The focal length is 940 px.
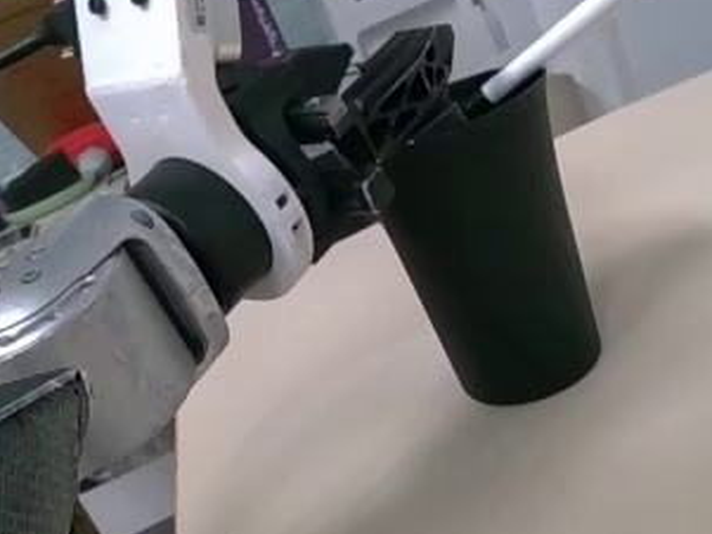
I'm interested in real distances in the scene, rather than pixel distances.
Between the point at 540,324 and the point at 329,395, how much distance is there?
0.128m

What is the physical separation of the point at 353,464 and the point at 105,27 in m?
0.197

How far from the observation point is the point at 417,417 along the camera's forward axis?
0.391 metres

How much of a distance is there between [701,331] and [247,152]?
0.197 m

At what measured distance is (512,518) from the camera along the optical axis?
30.4 cm

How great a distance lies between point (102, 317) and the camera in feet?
0.732

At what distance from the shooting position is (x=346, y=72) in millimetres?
306

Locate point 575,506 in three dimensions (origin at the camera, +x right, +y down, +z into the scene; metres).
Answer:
(0.070, 0.077, 0.296)

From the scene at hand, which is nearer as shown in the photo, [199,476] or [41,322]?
[41,322]

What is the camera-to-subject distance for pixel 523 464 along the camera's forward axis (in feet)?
1.082

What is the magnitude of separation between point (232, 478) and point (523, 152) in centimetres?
19.4

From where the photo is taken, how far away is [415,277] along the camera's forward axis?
0.356 m

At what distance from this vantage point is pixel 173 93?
0.849 ft

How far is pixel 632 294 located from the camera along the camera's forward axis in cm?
41.3

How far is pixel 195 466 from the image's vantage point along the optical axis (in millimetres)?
431

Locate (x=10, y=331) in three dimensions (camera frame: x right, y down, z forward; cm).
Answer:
(-8.2, 1.6, 21.9)

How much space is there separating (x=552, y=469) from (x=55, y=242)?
182mm

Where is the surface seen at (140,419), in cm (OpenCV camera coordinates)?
(-5.5, 3.9, 23.4)

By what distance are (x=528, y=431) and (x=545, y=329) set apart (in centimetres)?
3.9
